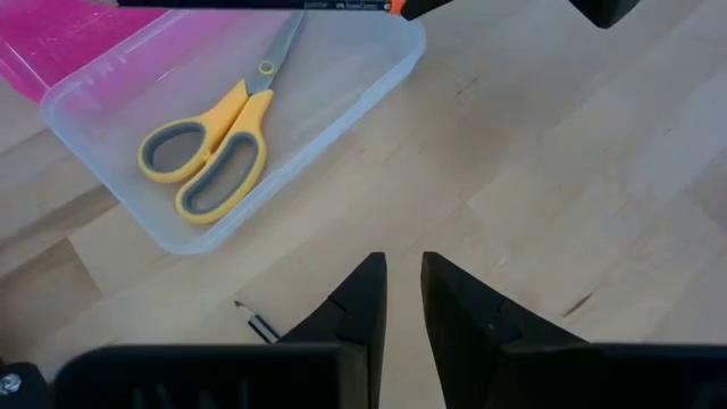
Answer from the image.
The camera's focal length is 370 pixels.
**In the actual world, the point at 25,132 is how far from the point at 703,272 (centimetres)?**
47.1 cm.

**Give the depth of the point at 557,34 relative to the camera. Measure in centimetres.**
30.3 cm.

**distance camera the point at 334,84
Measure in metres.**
0.273 m.

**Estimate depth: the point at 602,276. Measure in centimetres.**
24.5 cm.

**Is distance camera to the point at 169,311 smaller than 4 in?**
No.

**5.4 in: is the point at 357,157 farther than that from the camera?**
Yes.

